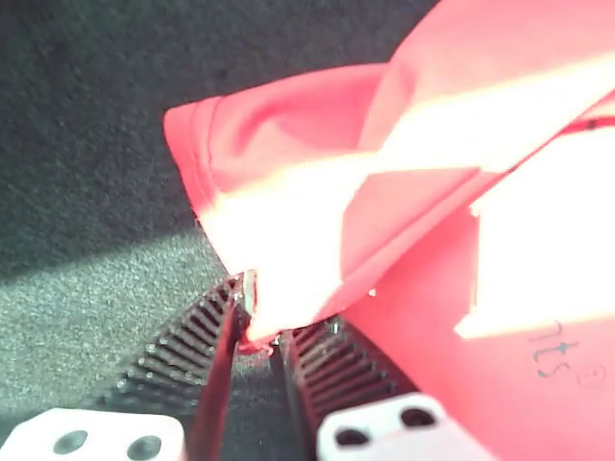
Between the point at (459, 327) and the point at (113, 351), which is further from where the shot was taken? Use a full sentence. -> For the point at (113, 351) versus the point at (459, 327), the deeper object is the point at (113, 351).
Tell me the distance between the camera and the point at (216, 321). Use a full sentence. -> The depth of the point at (216, 321) is 10.8 cm.
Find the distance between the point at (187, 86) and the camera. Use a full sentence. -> Relative to the camera, the point at (187, 86) sits at a depth of 13.7 cm.
